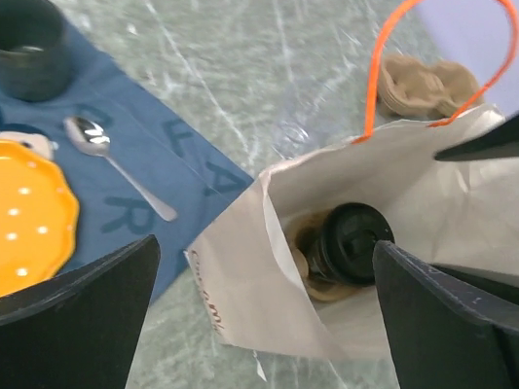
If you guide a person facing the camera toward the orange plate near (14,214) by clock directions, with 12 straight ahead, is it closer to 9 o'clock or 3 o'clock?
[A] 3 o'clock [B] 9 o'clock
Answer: A
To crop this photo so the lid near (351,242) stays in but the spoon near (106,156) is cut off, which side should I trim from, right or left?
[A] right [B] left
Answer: B
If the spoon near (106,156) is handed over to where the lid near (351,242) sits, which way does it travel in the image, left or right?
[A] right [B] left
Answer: A
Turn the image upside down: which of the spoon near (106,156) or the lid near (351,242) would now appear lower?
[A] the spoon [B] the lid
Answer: A
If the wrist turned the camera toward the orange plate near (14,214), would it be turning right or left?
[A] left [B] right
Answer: A
